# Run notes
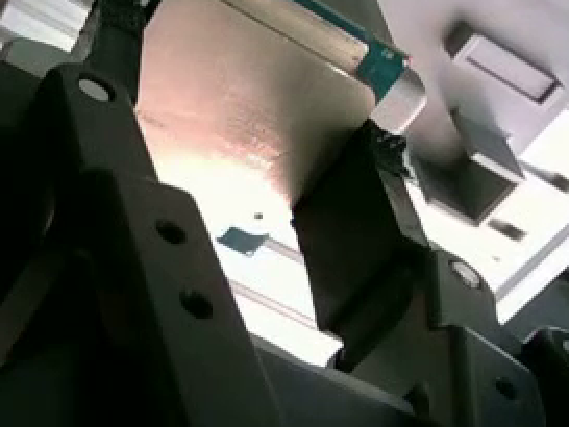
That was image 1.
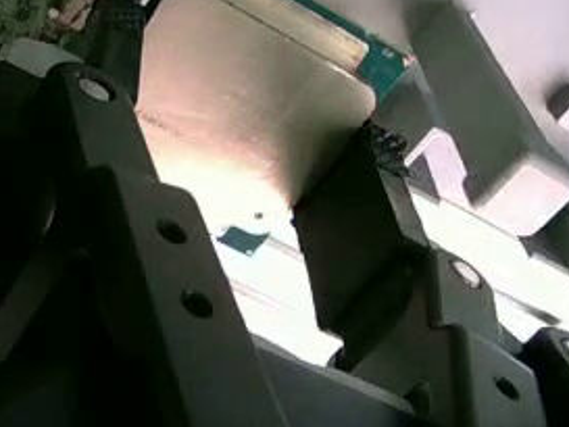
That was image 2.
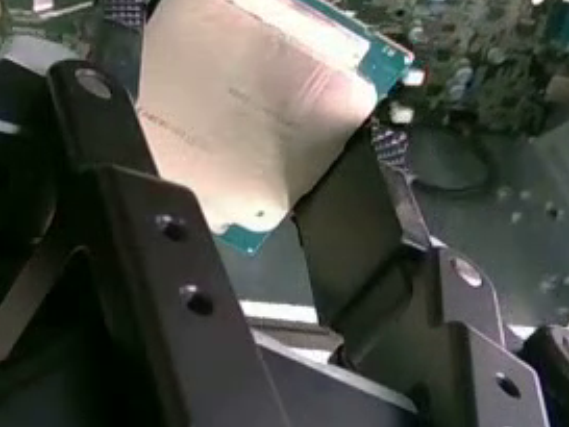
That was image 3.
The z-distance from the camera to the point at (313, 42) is 0.138 meters.
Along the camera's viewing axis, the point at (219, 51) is 0.137 meters out.
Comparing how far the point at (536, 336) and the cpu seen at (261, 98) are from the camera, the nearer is the point at (536, 336).
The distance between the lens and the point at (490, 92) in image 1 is 0.432 meters.
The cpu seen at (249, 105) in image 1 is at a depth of 0.145 meters.
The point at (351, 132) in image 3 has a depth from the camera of 0.149 meters.
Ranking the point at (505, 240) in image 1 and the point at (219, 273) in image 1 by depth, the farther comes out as the point at (505, 240) in image 1.
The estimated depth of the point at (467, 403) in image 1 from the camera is 0.092 meters.
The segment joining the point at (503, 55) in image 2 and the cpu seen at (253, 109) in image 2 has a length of 0.302 meters.
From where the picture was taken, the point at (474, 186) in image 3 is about 0.380 meters away.
